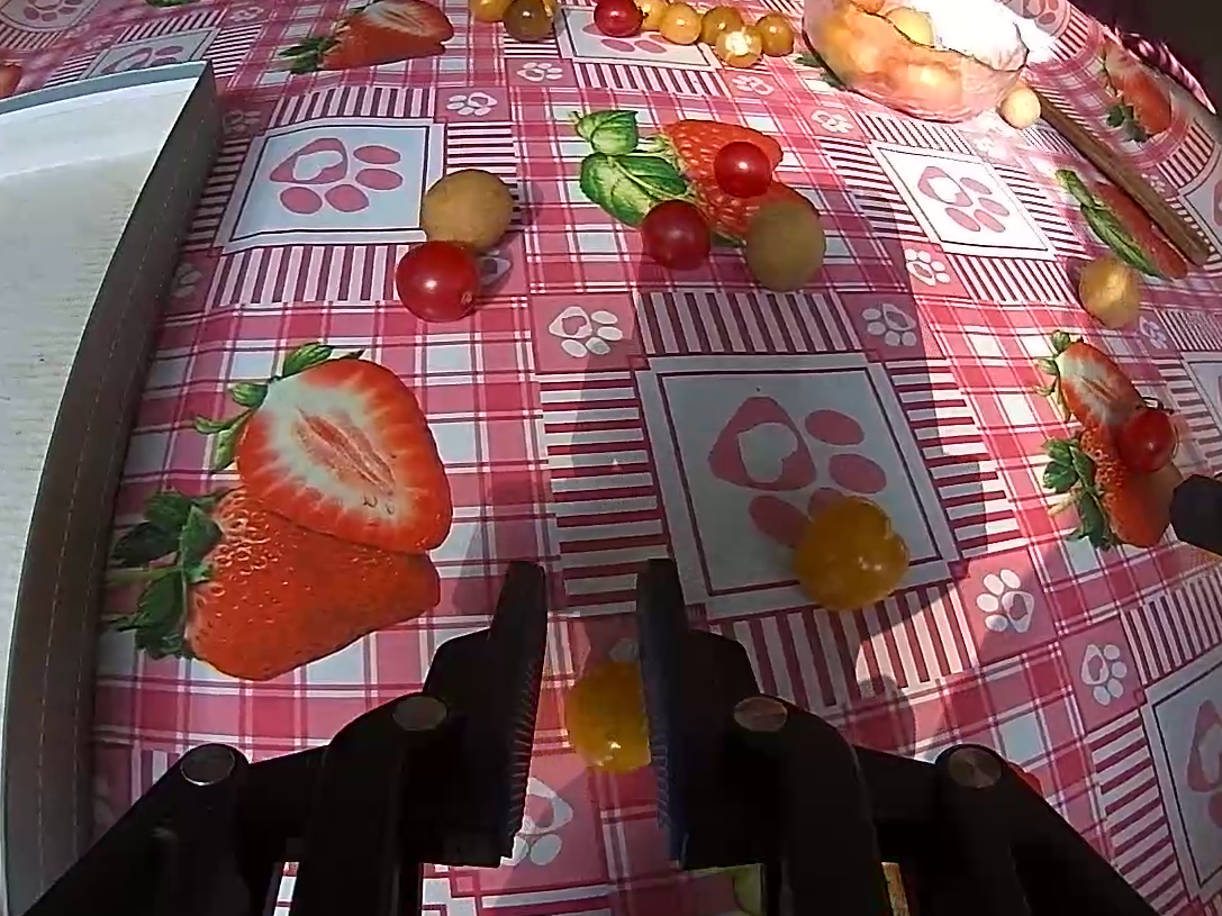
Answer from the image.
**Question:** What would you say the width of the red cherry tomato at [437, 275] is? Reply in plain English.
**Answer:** The width across the red cherry tomato at [437, 275] works out to 22 mm.

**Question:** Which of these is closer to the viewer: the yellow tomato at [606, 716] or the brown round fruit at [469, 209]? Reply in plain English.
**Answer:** Between the yellow tomato at [606, 716] and the brown round fruit at [469, 209], the one closer to the camera is the yellow tomato.

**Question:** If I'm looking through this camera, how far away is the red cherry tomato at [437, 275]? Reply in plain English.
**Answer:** The depth of the red cherry tomato at [437, 275] is 174 mm.

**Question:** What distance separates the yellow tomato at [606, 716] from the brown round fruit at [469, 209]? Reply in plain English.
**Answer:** The vector from the yellow tomato at [606, 716] to the brown round fruit at [469, 209] has a length of 136 mm.

